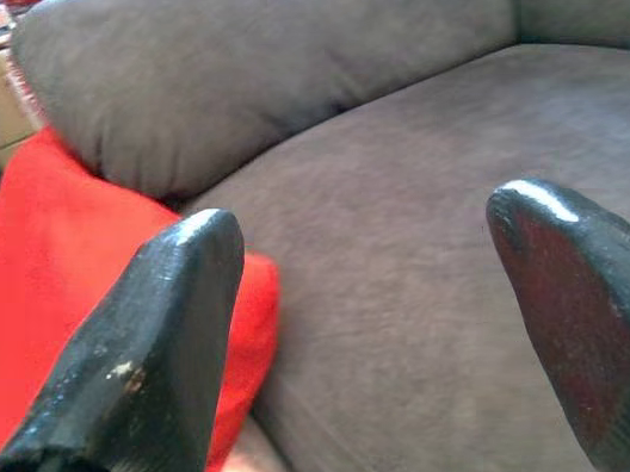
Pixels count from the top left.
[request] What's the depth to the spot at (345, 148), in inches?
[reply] Somewhere near 16.3 inches.
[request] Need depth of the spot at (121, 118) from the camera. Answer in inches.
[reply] I'd say 15.6 inches.
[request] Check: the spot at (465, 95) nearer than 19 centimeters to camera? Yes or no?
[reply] No
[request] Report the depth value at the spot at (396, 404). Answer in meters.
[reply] I'd say 0.259 meters.
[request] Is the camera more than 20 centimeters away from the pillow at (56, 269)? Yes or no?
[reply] Yes
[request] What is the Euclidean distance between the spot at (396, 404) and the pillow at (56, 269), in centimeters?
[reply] Somewhere around 25.1 centimeters.
